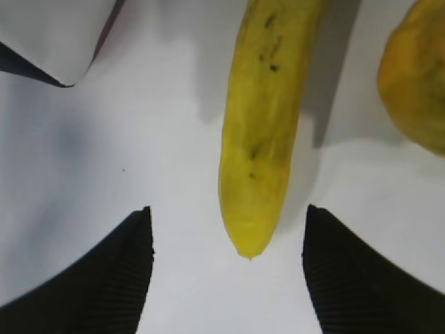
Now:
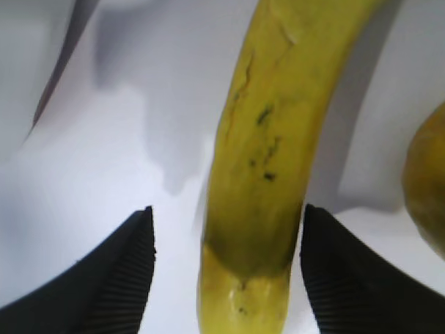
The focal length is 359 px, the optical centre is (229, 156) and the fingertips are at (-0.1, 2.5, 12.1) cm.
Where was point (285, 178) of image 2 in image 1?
[286, 69]
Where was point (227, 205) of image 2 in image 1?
[243, 92]
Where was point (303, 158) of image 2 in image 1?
[300, 56]
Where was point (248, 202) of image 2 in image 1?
[257, 88]
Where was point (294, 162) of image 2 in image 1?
[293, 57]
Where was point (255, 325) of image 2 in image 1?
[262, 188]
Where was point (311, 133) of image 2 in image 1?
[306, 35]
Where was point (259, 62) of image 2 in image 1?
out of view
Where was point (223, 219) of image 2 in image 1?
[239, 104]
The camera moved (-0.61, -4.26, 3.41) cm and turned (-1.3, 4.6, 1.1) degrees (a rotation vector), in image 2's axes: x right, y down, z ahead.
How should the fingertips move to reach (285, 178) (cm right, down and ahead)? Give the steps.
In image 1: (286, 69)
Lens distortion: small
With the camera's turn undone = (286, 69) rotated by (1.3, -4.6, -1.1) degrees = (255, 60)
Shift in y = 60 - 178 = -118 px
Pixels from centre = 60 - 156 = -96 px
Depth = (focal length · move down - pixels from centre · move ahead) / shift = (359 · (-4.26) - (-96) · 3.41) / (-118) = (-1529.34 - (-327.36)) / (-118) = -1201.98 / (-118) = 10.2 cm
Right of the camera = (x - centre x) · depth / focal length = (285 - 229) · 10.2 / 359 = 1.6 cm
Down from the camera = (y - centre y) · depth / focal length = (178 - 156) · 10.2 / 359 = 0.6 cm
From the fingertips = (right, down, depth) - fingertips = (1.6, 0.6, 10.2) - (-0.1, 2.5, 12.1) = (1.7, -1.9, -1.9) cm
Between the fingers? no
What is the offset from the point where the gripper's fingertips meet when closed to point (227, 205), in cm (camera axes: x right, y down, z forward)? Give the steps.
In image 1: (243, 92)
Lens distortion: small
With the camera's turn undone = (243, 92) rotated by (1.3, -4.6, -1.1) degrees = (213, 84)
Shift in y = 84 - 205 = -121 px
Pixels from centre = 84 - 156 = -72 px
Depth = (focal length · move down - pixels from centre · move ahead) / shift = (359 · (-4.26) - (-72) · 3.41) / (-121) = (-1529.34 - (-245.52)) / (-121) = -1283.82 / (-121) = 10.6 cm
Right of the camera = (x - centre x) · depth / focal length = (227 - 229) · 10.6 / 359 = -0.1 cm
Down from the camera = (y - centre y) · depth / focal length = (205 - 156) · 10.6 / 359 = 1.4 cm
From the fingertips = (right, down, depth) - fingertips = (-0.1, 1.4, 10.6) - (-0.1, 2.5, 12.1) = (0.0, -1.1, -1.5) cm
Between the fingers? maybe
